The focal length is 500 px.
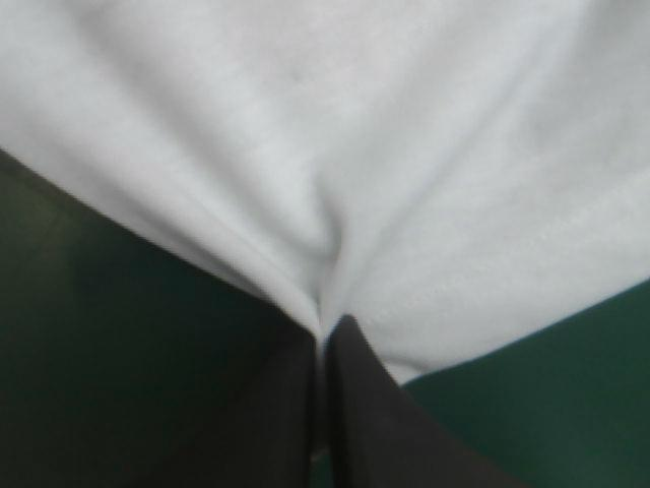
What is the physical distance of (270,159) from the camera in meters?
0.10

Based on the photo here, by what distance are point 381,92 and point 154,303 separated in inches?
2.42

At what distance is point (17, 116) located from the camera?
0.09 meters

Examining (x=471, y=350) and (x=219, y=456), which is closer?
(x=219, y=456)

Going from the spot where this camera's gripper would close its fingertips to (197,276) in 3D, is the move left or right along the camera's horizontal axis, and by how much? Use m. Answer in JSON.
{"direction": "left", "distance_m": 0.026}

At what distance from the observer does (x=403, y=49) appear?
0.10m

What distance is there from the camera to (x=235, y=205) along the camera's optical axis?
10.0cm

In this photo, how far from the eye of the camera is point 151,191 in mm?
95

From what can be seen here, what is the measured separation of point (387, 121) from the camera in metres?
0.10

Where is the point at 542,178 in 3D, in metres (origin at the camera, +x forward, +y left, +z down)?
(0.104, -0.046, -0.008)

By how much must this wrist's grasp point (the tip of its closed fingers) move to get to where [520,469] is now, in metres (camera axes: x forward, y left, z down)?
(0.000, -0.046, 0.028)

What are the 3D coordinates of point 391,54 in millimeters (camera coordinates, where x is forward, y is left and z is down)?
(98, -14, -32)

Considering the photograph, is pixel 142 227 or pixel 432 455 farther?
pixel 142 227

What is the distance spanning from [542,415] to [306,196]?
7.4 cm

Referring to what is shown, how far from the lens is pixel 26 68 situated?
87 millimetres

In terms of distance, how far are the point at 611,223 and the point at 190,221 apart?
3.37 inches

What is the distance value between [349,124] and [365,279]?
32mm

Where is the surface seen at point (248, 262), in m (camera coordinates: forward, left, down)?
(0.101, 0.015, 0.009)

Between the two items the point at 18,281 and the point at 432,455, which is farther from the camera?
the point at 18,281

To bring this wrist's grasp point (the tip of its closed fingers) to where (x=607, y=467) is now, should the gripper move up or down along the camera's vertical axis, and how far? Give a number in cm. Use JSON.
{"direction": "down", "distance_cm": 2.9}

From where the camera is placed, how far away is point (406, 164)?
10.0 cm

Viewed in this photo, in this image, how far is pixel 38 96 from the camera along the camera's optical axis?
3.49 inches

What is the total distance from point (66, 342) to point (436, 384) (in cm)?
7.8

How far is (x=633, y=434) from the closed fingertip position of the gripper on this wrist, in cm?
7.5

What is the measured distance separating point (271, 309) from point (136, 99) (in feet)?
0.16
